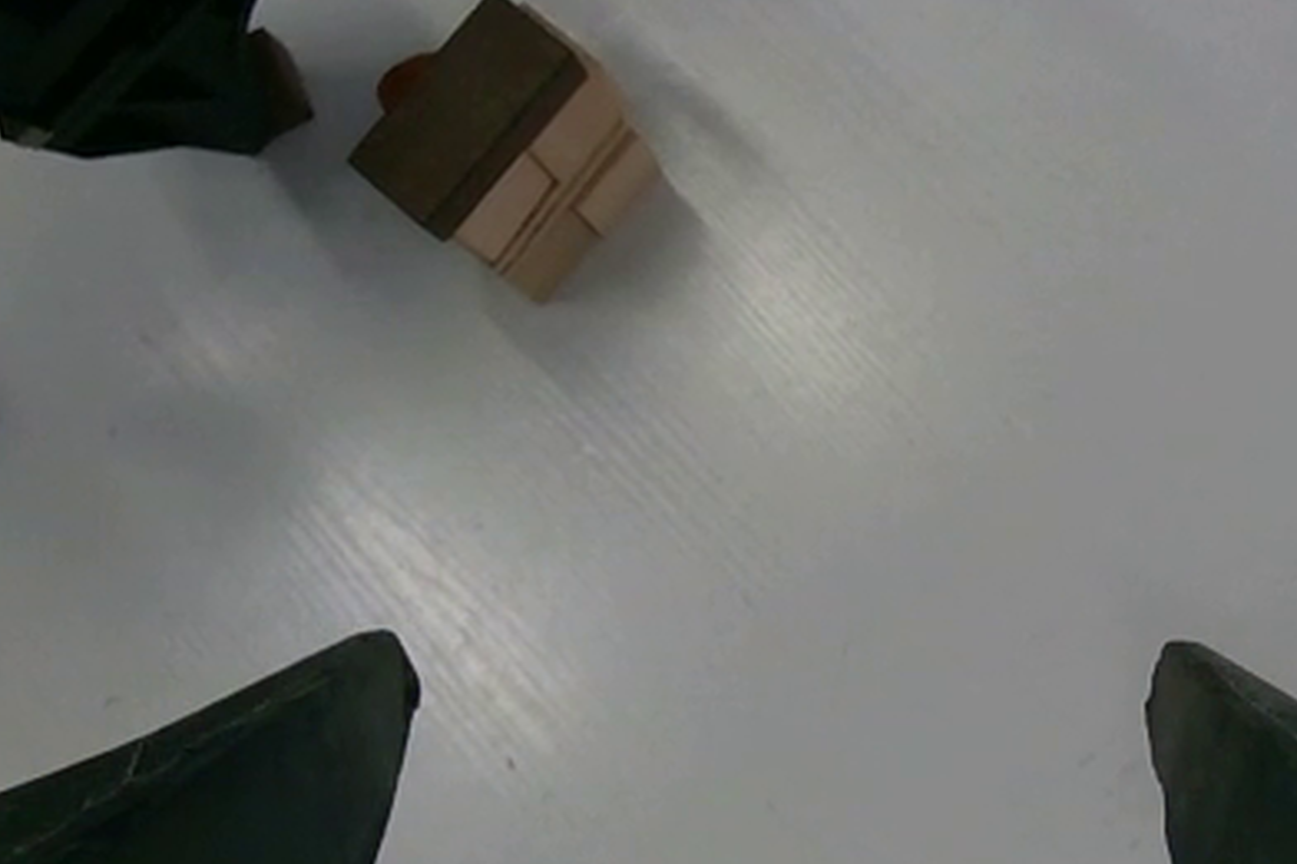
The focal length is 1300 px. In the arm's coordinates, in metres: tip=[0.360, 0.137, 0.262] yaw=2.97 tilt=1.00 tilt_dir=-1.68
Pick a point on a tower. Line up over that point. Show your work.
Tower: pixel (517, 144)
Where the gripper would land: (900, 663)
Gap right in the picture ~ -0.094 m
Gap up in the picture ~ 0.135 m
Picture right, in the arm's axes = (cos(yaw), sin(yaw)) = (cos(2.97), sin(2.97)) = (-0.985, 0.171)
Picture up, in the arm's axes = (-sin(yaw), cos(yaw)) = (-0.171, -0.985)
Move = gap right * picture right + gap up * picture up = -0.094 * (-0.985, 0.171) + 0.135 * (-0.171, -0.985) = (0.070, -0.149) m
New position = tip + move = (0.360, 0.137) + (0.070, -0.149) = (0.430, -0.012) m
Distance to move = sqrt(0.070**2 + (-0.149)**2) = 0.165 m
Lined up before the move (within 0.02 m)? 0.165 >= 0.02, so no
